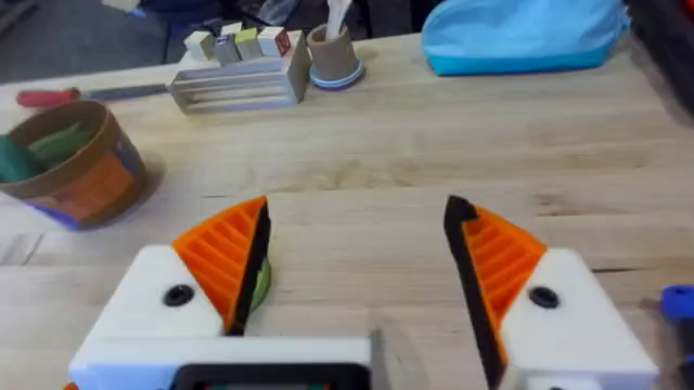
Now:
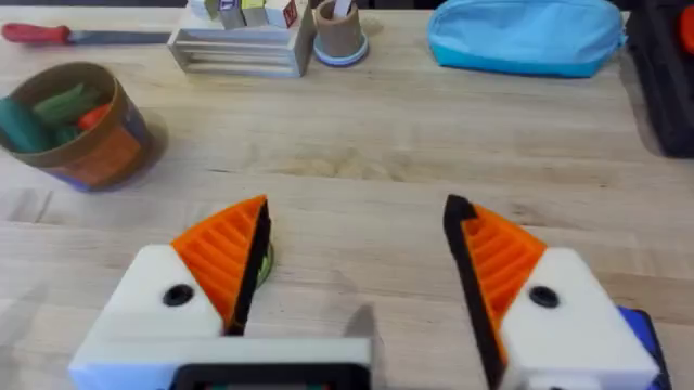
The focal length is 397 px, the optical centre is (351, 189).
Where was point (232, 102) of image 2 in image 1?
[230, 133]
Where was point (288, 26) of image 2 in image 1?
[282, 55]
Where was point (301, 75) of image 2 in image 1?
[299, 101]
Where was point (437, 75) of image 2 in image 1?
[436, 84]
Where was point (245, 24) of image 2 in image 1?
[240, 58]
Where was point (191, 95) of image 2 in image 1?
[190, 132]
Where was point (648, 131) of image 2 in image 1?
[677, 107]
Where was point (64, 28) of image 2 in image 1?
[73, 89]
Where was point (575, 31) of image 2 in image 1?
[573, 18]
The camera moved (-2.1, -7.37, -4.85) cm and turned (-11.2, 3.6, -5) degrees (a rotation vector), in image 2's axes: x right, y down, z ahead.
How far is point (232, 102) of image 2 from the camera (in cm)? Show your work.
Match in image 1: (230, 133)
Lens distortion: small
Corrected for the turn = (230, 133) rotated by (11.2, -3.6, 5) degrees = (204, 36)
Shift in y = 36 - 102 = -66 px
Pixels from centre = 36 - 189 = -153 px
Depth = (focal length * move down - pixels from centre * move ahead) / shift = (397 * (-7.37) - (-153) * (-4.85)) / (-66) = (-2925.89 - 742.05) / (-66) = -3667.94 / (-66) = 55.6 cm
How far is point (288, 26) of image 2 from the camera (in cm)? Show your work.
Match in image 1: (282, 55)
Lens distortion: small
Corrected for the turn = (282, 55) rotated by (11.2, -3.6, 5) degrees = (265, -49)
Shift in y = -49 - 26 = -75 px
Pixels from centre = -49 - 189 = -238 px
Depth = (focal length * move down - pixels from centre * move ahead) / shift = (397 * (-7.37) - (-238) * (-4.85)) / (-75) = (-2925.89 - 1154.3) / (-75) = -4080.19 / (-75) = 54.4 cm
